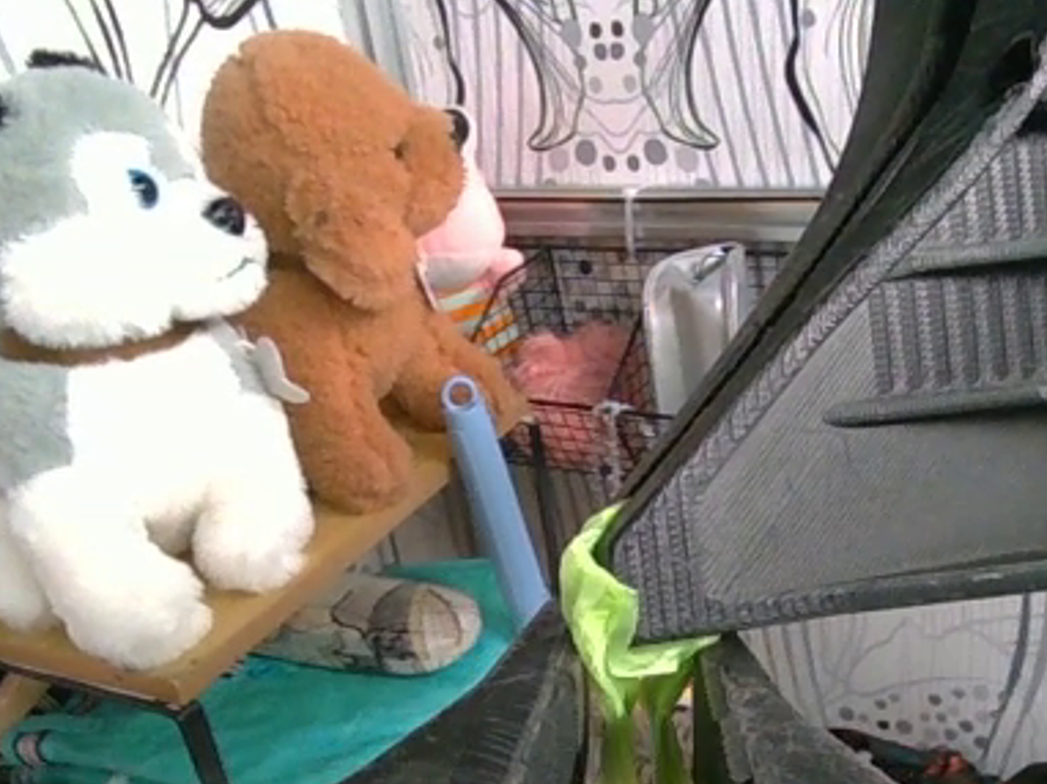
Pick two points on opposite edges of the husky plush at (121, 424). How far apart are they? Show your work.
Actual size ≈ 24.4 cm
Opposite edges: (54, 56), (166, 665)
Size in pixels = √((166 - 54)² + (665 - 56)²) = 619 px
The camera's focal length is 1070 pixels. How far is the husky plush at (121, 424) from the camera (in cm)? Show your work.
Depth = focal length × actual size / size in pixels = 1070 × 24.4 / 619 = 42.2 cm
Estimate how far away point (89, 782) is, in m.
0.545
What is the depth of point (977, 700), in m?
0.845
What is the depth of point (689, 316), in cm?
63.1
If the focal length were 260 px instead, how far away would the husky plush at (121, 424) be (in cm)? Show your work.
Depth = focal length × actual size / size in pixels = 260 × 24.4 / 619 = 10.2 cm
